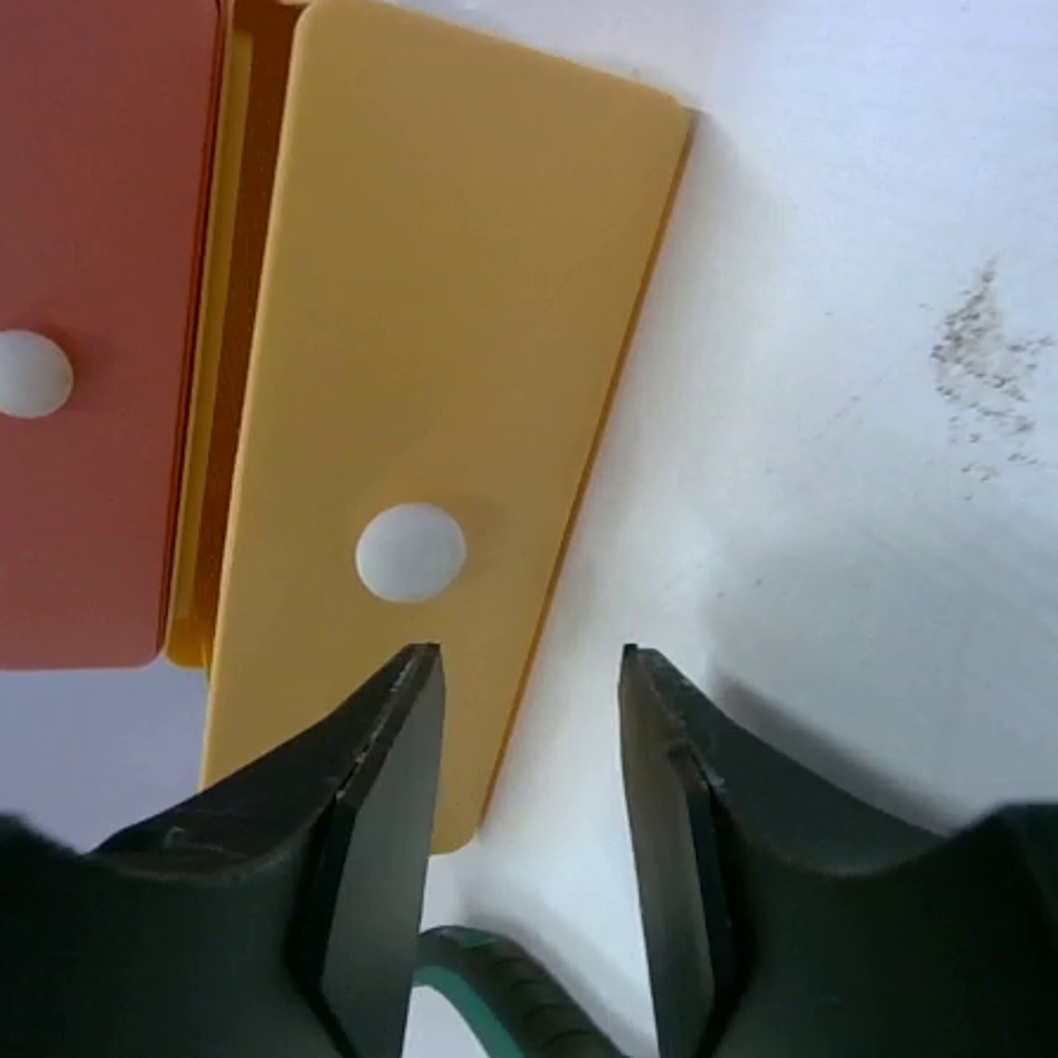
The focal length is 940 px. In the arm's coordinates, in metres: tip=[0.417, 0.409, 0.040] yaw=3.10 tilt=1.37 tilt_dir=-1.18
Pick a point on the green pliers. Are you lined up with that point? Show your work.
Green pliers: pixel (514, 1018)
Where the gripper would land if lowered vertically: (679, 672)
Offset right in the picture ≈ -0.042 m
Offset up in the picture ≈ -0.063 m
Picture right, in the arm's axes = (cos(yaw), sin(yaw)) = (cos(3.10), sin(3.10)) = (-0.999, 0.042)
Picture up, in the arm's axes = (-sin(yaw), cos(yaw)) = (-0.042, -0.999)
Move = offset right × picture right + offset up × picture up = -0.042 × (-0.999, 0.042) + (-0.063) × (-0.042, -0.999) = (0.045, 0.061) m
Target = tip + move = (0.417, 0.409) + (0.045, 0.061) = (0.462, 0.470) m
Length of the move = √(0.045² + 0.061²) = 0.076 m
Lined up (within 0.02 m)? 0.076 ≥ 0.02, so no
